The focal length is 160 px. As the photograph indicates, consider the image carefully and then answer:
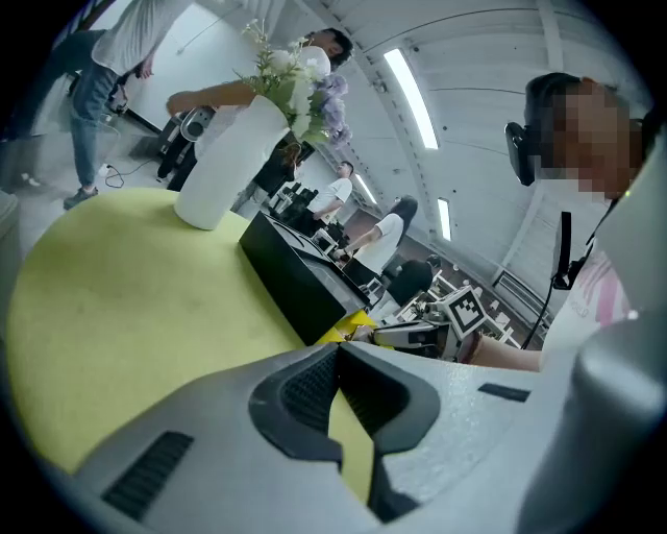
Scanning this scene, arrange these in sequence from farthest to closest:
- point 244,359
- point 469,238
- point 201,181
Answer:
point 469,238 > point 201,181 > point 244,359

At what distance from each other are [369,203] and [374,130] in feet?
7.984

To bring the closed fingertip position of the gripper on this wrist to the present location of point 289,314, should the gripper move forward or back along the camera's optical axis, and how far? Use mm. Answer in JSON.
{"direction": "forward", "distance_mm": 108}

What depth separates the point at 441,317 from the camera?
23.5cm

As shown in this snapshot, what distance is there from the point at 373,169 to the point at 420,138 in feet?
7.189

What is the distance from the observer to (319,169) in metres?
4.740

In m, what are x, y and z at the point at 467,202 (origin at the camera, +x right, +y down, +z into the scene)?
(2.439, -1.214, 2.337)

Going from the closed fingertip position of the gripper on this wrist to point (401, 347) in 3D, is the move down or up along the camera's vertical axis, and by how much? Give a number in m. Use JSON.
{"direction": "down", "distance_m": 0.085}

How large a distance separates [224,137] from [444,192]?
367.0 centimetres

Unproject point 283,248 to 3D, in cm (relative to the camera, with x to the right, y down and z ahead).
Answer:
(-8.2, -2.9, 23.7)

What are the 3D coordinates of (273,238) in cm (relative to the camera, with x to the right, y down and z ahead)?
(-10.4, -4.8, 24.7)

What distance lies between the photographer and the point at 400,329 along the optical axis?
0.256 m

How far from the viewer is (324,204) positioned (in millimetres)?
2072

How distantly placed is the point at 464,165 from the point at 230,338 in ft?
10.190

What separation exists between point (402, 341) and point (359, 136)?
4.399 metres

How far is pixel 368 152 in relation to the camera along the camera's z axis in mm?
3521

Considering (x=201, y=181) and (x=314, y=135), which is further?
(x=314, y=135)

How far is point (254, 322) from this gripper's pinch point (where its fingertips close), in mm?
126

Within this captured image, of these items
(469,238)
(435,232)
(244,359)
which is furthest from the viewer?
(435,232)

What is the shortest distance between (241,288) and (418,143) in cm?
330.9

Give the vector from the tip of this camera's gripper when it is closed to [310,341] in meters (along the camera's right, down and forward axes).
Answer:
(-0.044, 0.047, 0.092)

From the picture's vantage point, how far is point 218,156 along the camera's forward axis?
7.04 inches

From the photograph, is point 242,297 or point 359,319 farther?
point 359,319

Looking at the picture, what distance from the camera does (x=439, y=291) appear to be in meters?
3.495

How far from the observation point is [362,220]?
5.093 m

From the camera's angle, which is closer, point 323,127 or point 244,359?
point 244,359

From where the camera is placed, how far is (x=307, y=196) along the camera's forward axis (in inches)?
104.45
